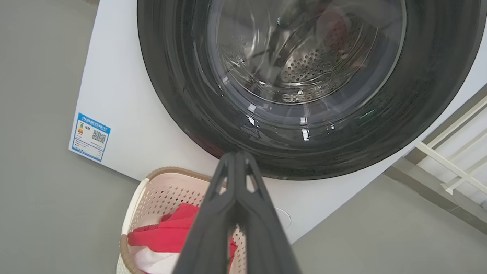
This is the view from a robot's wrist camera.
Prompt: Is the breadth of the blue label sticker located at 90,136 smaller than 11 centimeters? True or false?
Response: True.

